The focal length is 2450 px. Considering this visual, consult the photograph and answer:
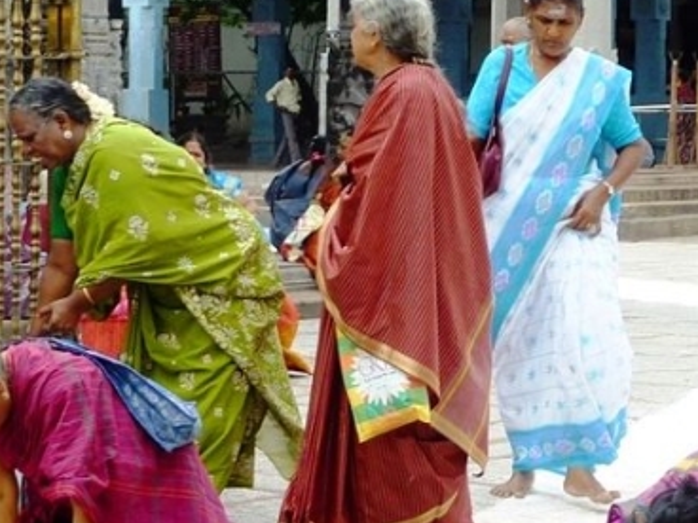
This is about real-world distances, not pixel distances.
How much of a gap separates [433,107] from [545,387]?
1242 mm

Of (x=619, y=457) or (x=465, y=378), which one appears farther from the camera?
(x=619, y=457)

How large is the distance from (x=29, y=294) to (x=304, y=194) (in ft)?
20.7

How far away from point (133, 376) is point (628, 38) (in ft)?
104

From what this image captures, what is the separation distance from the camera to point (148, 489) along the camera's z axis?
582 centimetres

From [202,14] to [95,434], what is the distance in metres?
34.4

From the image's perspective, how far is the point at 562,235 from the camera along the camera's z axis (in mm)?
7858

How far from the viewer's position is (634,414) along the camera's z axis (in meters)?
9.89

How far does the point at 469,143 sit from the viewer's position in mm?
7191

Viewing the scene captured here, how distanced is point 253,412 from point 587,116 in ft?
5.17

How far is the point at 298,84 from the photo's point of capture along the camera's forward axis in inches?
1259

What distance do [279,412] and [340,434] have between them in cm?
21

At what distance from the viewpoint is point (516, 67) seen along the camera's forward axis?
794 centimetres

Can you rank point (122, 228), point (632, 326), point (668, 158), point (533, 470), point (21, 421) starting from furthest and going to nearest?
point (668, 158)
point (632, 326)
point (533, 470)
point (122, 228)
point (21, 421)

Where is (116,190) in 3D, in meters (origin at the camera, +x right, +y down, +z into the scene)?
(-0.63, -0.19, 6.68)

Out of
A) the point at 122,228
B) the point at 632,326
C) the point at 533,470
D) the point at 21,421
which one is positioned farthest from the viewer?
the point at 632,326

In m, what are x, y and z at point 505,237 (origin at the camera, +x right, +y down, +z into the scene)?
(0.50, -0.08, 7.87)

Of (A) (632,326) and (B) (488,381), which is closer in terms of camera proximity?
(B) (488,381)

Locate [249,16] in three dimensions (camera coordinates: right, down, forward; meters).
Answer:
(-1.57, -3.87, 38.59)

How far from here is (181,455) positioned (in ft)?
19.4

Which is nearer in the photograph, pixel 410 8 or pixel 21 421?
pixel 21 421

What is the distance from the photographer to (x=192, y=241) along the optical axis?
6.83 metres

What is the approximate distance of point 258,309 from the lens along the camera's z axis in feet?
23.0
